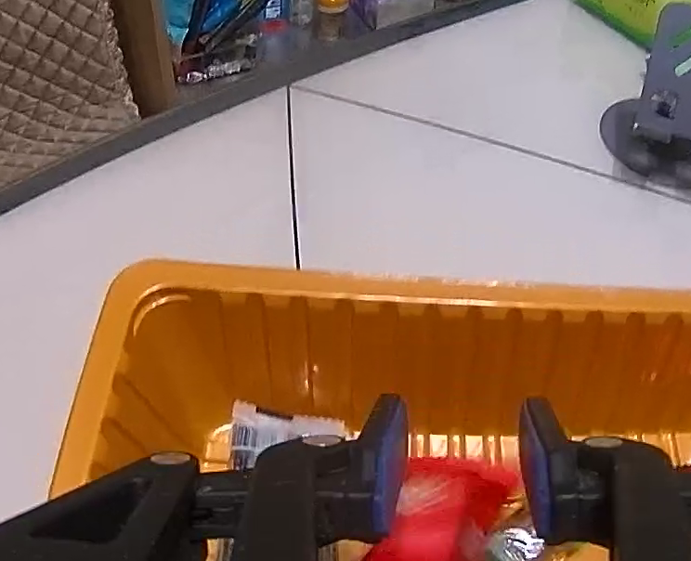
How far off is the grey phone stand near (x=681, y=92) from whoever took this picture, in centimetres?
34.1
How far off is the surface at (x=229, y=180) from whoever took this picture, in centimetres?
37.3
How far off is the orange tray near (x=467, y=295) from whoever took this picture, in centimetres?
23.7
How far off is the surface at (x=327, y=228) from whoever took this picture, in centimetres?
35.2
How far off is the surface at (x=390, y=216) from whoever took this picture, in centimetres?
35.6
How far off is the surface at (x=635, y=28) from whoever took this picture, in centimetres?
46.6
